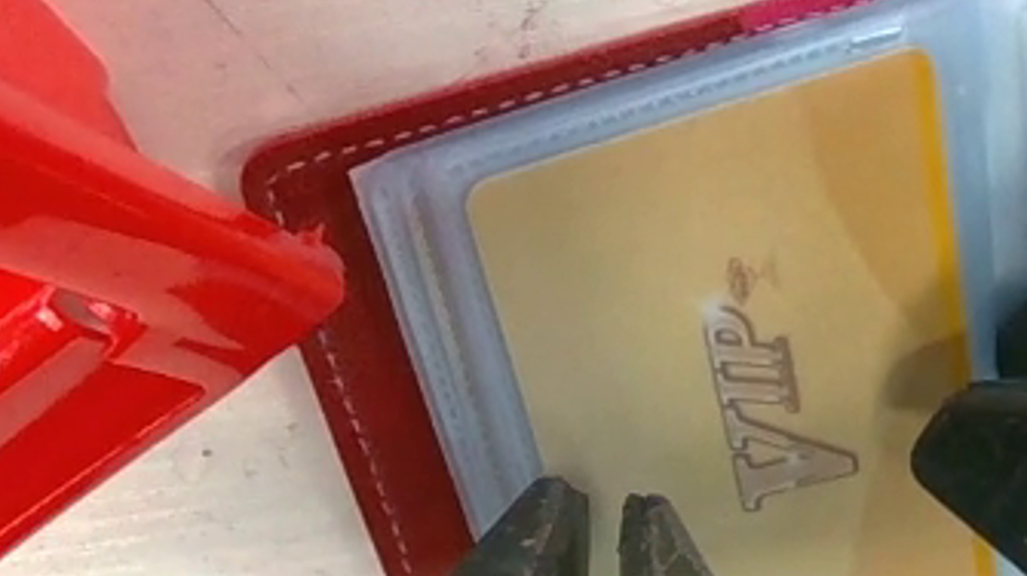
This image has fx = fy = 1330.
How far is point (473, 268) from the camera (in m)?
0.14
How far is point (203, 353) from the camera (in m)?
0.11
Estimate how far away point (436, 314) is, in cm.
14.6
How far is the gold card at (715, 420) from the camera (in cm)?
16.3
